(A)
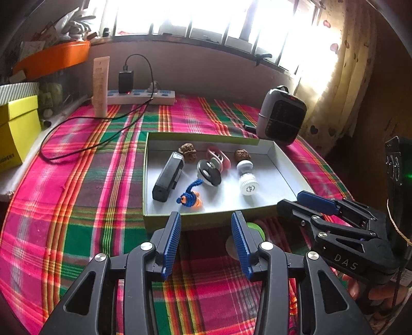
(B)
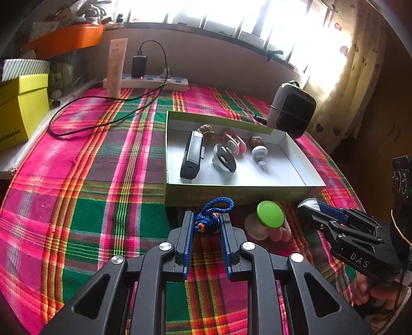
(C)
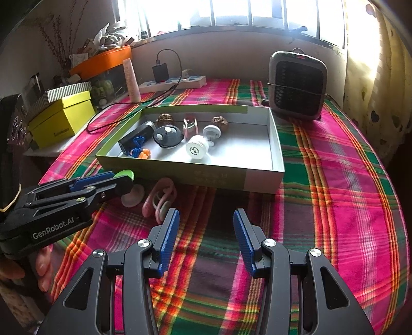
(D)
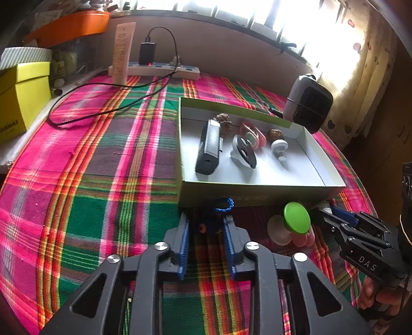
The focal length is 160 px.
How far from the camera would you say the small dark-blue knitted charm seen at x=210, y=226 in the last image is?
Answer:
11.6 cm.
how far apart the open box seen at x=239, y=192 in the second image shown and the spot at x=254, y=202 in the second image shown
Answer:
Straight line: 3.5 cm.
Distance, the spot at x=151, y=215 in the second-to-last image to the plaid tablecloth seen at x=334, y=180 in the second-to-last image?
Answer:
23.4 cm
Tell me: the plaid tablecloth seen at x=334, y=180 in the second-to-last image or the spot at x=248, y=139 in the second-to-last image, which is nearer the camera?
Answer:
The plaid tablecloth seen at x=334, y=180 in the second-to-last image, I think.
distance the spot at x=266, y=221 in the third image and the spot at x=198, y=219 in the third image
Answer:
Estimated: 6.8 cm.
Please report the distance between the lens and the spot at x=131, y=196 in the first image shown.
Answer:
Depth: 17.7 cm.
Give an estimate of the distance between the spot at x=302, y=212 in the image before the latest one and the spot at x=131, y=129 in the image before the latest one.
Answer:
Approximately 29.0 cm.
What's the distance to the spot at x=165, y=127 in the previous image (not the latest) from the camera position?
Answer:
23.2 cm.
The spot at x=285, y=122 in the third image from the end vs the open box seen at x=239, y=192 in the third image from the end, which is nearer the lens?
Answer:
Should be the open box seen at x=239, y=192 in the third image from the end.
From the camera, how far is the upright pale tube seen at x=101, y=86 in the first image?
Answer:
The camera is 24.7 cm from the upright pale tube seen at x=101, y=86 in the first image.
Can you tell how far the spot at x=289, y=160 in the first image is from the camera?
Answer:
About 25.9 cm from the camera.
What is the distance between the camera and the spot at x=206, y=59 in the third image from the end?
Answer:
It's about 47.7 cm away.
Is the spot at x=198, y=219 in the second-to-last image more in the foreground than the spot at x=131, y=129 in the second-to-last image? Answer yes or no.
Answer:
Yes
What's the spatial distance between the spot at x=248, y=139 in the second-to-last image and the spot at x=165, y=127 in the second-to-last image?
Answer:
Roughly 12.8 cm in a straight line.
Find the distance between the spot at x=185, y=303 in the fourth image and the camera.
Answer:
Estimated at 8.4 cm.
